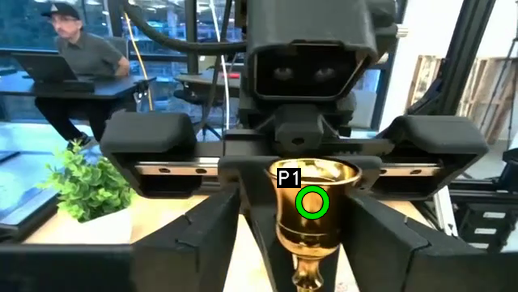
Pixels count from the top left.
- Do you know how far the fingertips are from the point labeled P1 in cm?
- 2.0 centimetres
